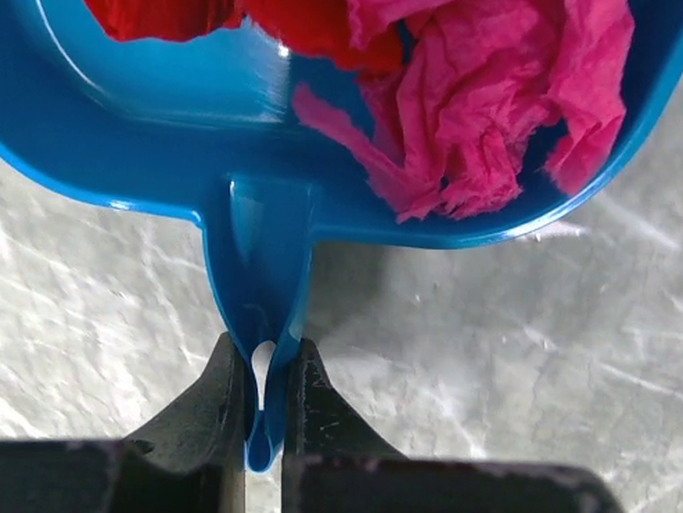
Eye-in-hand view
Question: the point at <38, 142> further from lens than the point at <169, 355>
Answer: no

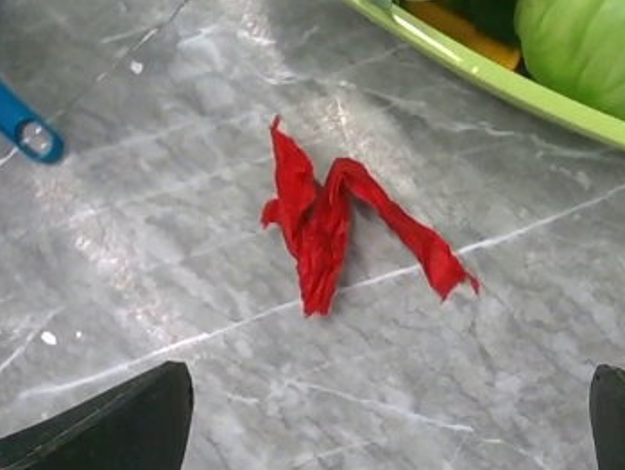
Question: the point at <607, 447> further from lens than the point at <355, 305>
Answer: no

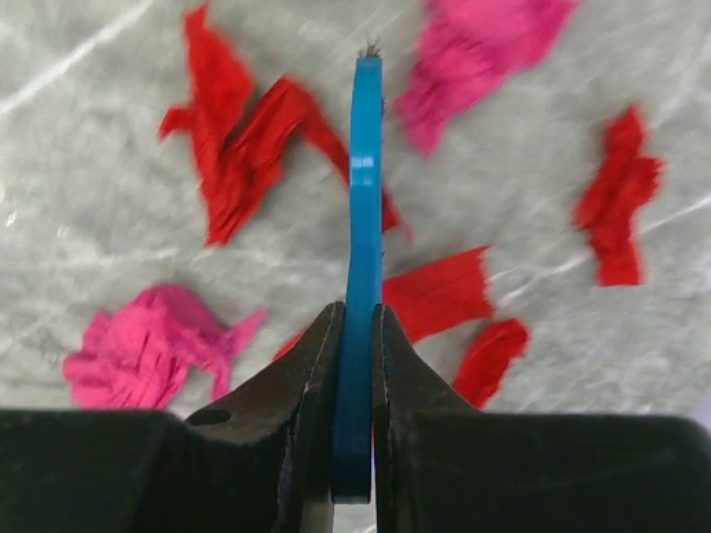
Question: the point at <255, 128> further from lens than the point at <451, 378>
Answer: no

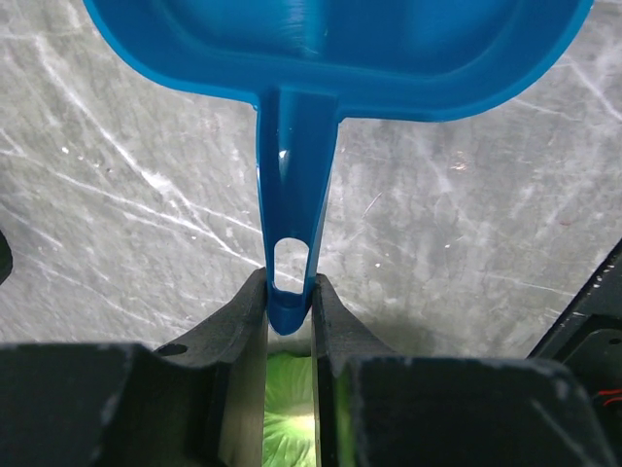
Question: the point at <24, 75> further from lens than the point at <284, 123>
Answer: yes

